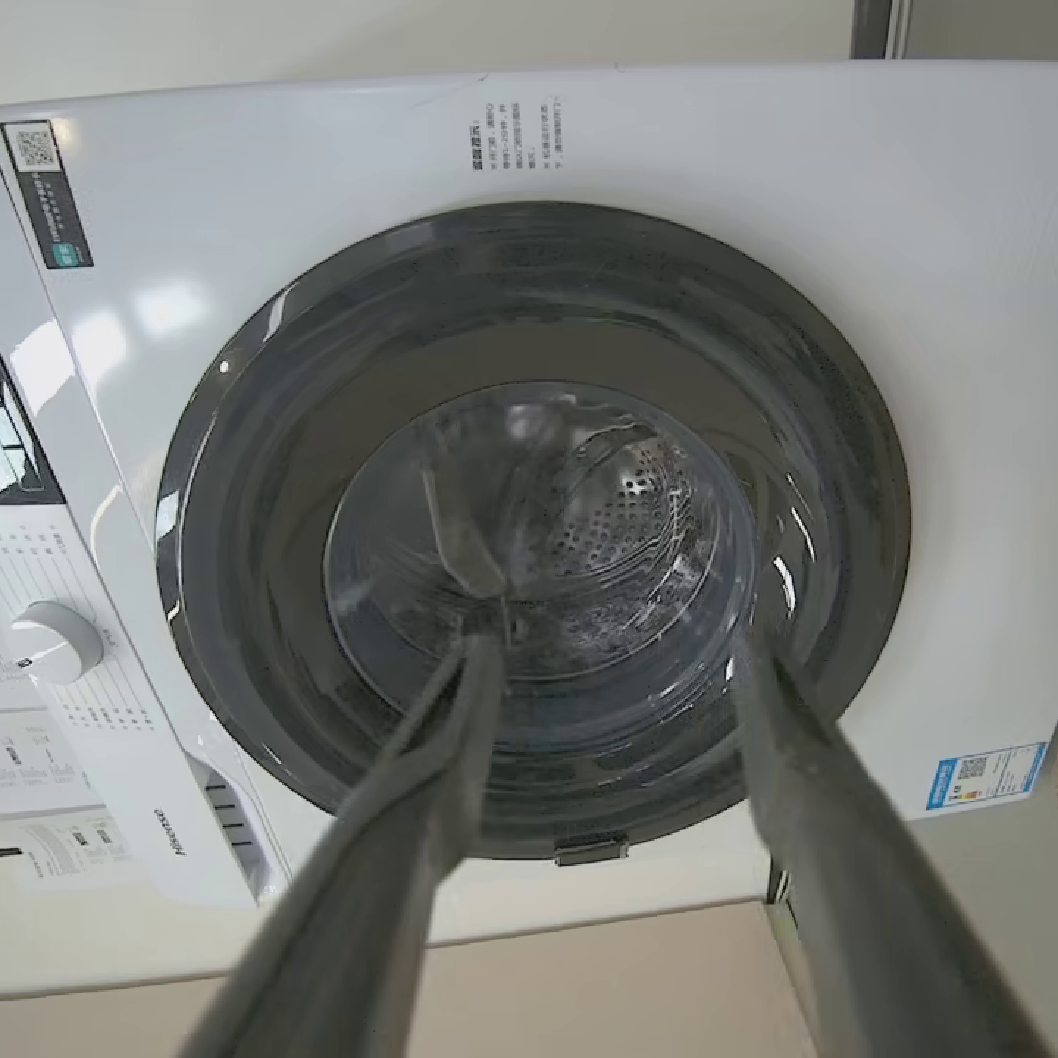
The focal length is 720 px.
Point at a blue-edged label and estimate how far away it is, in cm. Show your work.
Location: (979, 776)
Edge pixels: (932, 786), (1038, 767)
Apparent size = sqrt((1038 - 932)^2 + (786 - 767)^2) = 108 px
True size ≈ 10.0 cm
Distance from the camera = focal length * true size / apparent size = 720 * 10.0 / 108 = 66.7 cm
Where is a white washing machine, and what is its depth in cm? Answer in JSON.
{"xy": [782, 299], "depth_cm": 38.5}
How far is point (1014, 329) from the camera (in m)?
0.43
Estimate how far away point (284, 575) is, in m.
0.45
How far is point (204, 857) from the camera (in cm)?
59.6
